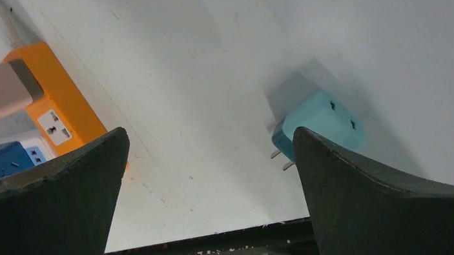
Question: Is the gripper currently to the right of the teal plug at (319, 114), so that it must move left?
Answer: No.

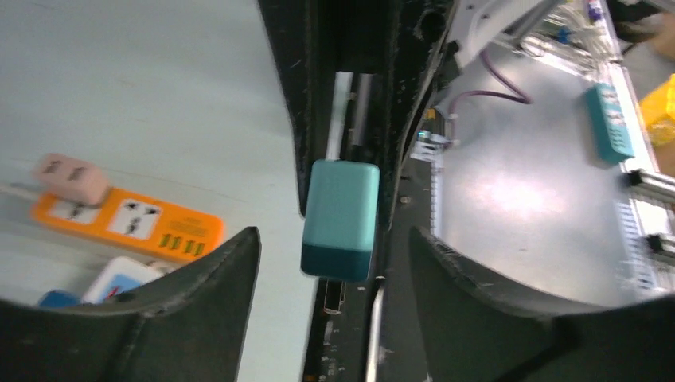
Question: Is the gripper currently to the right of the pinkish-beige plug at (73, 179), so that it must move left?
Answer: Yes.

